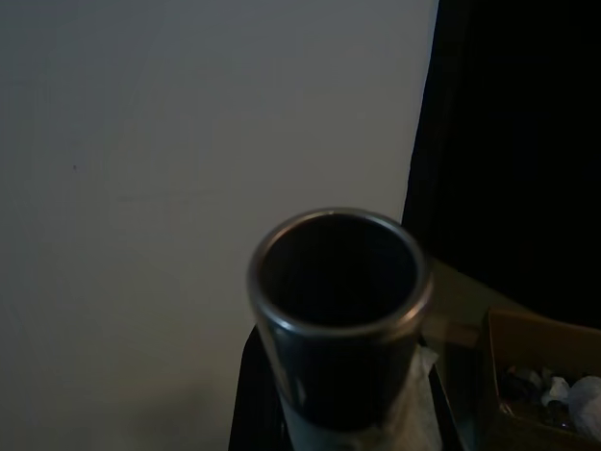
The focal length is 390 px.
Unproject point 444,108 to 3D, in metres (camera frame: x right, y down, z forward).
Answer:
(0.134, -0.109, 0.354)

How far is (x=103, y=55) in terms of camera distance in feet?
0.902

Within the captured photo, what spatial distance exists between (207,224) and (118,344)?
17.3 centimetres

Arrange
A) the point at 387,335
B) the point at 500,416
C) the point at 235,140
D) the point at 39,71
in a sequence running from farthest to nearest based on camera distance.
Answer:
1. the point at 500,416
2. the point at 235,140
3. the point at 39,71
4. the point at 387,335

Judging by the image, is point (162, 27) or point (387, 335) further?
point (162, 27)

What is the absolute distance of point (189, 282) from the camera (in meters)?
0.394

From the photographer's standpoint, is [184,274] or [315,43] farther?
[184,274]

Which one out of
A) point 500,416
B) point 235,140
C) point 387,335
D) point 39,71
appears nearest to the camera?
point 387,335

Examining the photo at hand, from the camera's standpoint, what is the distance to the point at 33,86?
0.896 feet

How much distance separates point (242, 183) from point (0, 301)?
0.248 metres

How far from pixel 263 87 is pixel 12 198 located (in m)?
0.222

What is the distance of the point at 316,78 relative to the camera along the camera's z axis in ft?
1.067

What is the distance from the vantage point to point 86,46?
0.269m

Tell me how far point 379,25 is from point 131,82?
20.3 cm

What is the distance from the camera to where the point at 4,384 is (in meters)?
0.398

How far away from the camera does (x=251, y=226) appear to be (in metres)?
0.381

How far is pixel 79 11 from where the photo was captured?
0.258 metres

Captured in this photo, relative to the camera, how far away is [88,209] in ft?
1.080

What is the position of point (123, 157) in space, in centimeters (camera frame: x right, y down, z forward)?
(-14.5, -5.6, 31.5)

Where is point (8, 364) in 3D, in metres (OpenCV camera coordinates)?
(-0.297, 0.142, 0.387)

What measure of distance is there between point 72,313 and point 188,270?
12.0 centimetres

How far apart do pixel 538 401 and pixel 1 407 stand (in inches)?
37.43

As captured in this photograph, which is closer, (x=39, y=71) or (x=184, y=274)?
(x=39, y=71)
